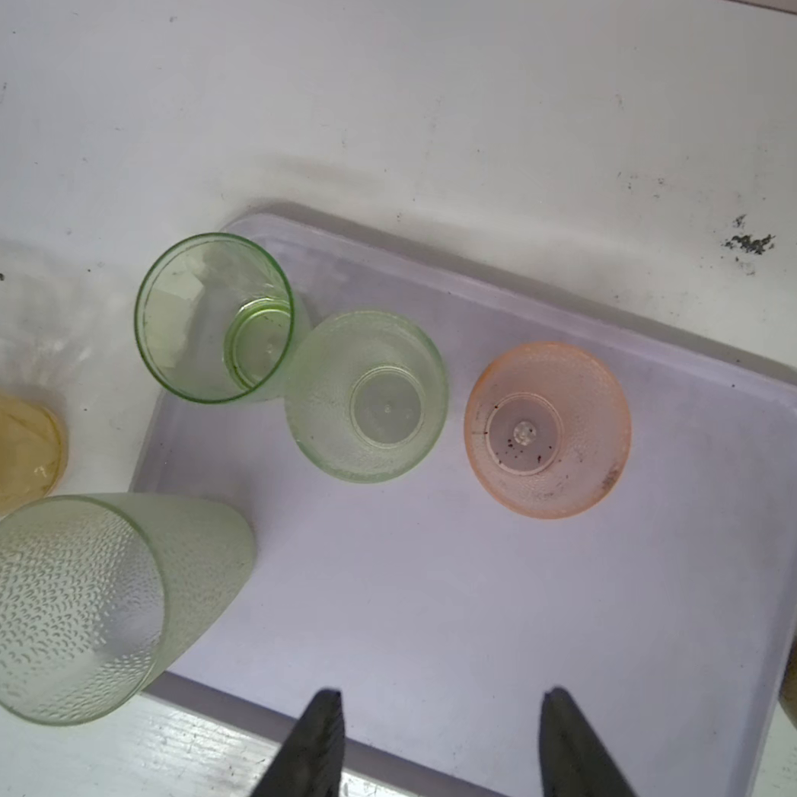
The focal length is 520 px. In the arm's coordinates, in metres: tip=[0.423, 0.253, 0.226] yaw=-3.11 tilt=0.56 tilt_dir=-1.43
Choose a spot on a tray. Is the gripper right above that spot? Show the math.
Tray: at (417, 598)
Going straight down, the gripper lands at: (462, 546)
Error right in the picture ~ -0.026 m
Error up in the picture ~ -0.029 m
Picture right, in the arm's axes = (cos(yaw), sin(yaw)) = (cos(-3.11), sin(-3.11)) = (-1.000, -0.032)
Picture up, in the arm's axes = (-sin(yaw), cos(yaw)) = (0.032, -1.000)
Move = error right * picture right + error up * picture up = -0.026 * (-1.000, -0.032) + (-0.029) * (0.032, -1.000) = (0.025, 0.030) m
New position = tip + move = (0.423, 0.253) + (0.025, 0.030) = (0.448, 0.283) m
Distance to move = sqrt(0.025**2 + 0.030**2) = 0.039 m
Lined up (within 0.02 m)? 0.039 >= 0.02, so no
